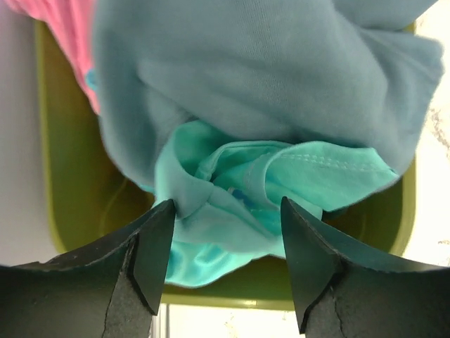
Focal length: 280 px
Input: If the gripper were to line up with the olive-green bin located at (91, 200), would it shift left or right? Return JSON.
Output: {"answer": "left"}
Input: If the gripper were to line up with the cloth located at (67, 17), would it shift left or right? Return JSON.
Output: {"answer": "left"}
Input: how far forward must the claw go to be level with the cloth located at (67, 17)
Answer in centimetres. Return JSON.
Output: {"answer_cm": 15.2}
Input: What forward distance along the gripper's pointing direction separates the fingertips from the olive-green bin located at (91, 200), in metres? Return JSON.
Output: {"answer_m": 0.068}
